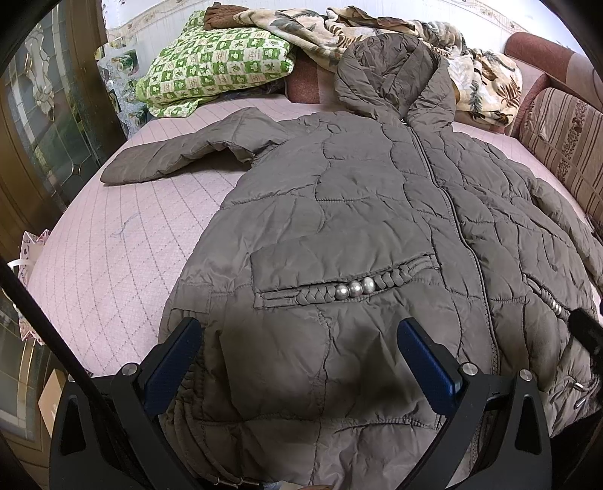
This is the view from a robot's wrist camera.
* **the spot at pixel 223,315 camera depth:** 6.1 inches
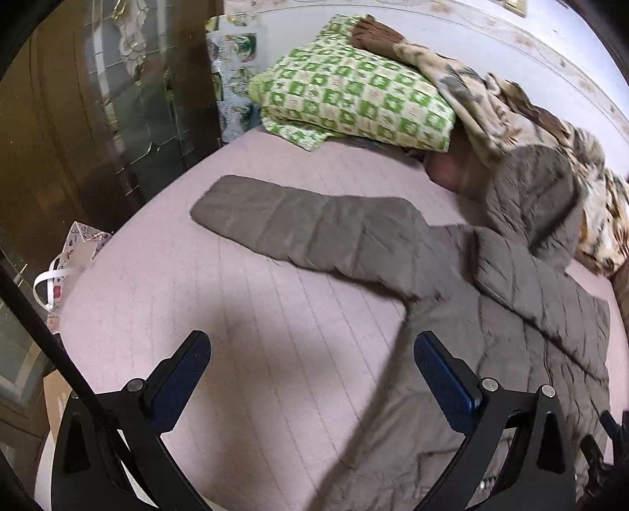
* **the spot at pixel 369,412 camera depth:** 8.1 inches
